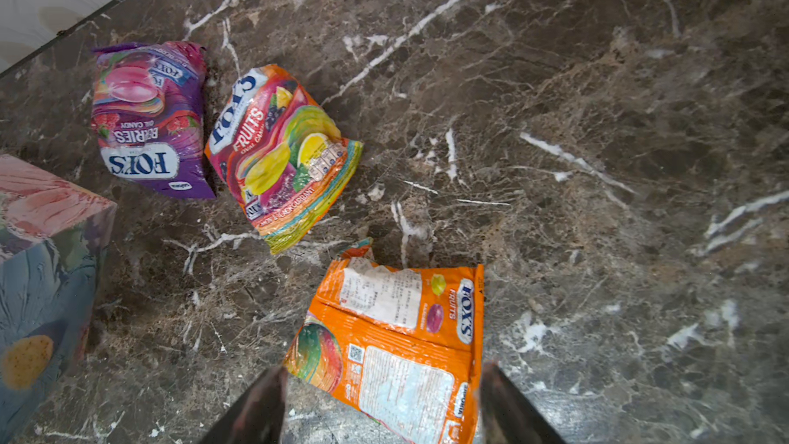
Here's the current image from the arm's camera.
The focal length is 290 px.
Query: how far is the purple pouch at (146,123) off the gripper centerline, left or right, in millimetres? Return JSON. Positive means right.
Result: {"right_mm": -241}
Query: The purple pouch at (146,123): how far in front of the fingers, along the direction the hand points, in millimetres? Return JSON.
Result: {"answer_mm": 239}
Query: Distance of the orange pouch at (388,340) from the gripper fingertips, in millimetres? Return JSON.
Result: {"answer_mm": 109}
